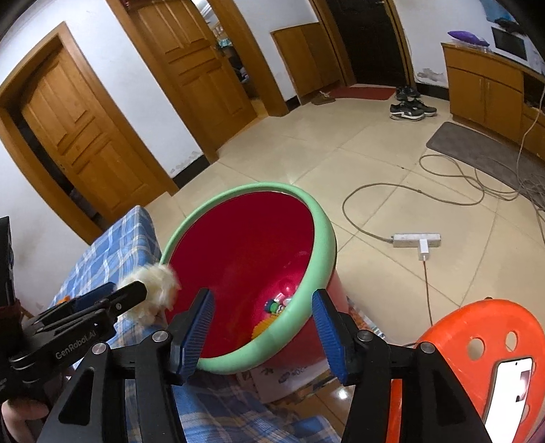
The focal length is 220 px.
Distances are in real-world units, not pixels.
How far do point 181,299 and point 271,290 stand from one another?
0.188m

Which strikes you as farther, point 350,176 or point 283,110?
point 283,110

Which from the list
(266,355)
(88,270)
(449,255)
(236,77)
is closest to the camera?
(266,355)

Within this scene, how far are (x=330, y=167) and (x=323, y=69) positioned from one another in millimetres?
1668

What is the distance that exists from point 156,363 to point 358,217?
0.911m

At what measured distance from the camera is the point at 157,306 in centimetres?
18.4

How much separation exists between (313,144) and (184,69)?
4.643ft

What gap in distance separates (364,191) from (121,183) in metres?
2.007

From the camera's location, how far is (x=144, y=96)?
1.294 meters

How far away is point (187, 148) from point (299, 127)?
3.125ft

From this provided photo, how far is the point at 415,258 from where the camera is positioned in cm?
64.2

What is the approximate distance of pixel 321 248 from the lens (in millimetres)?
176

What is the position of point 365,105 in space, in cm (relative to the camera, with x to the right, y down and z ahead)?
(81.8, -102.4, 161.9)

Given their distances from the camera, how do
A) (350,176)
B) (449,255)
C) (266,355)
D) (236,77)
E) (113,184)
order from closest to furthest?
(266,355), (449,255), (350,176), (113,184), (236,77)

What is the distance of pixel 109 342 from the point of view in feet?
0.613

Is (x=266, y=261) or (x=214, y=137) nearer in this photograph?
(x=266, y=261)

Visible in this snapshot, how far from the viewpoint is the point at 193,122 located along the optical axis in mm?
1632

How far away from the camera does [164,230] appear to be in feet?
4.754

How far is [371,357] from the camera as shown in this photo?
60mm

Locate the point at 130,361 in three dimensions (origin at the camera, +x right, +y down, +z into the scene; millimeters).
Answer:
(-53, 51, 57)

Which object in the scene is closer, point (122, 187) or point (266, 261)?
point (266, 261)

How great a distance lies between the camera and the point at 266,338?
0.146 meters

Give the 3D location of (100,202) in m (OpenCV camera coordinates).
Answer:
(-1.717, -0.226, 1.719)
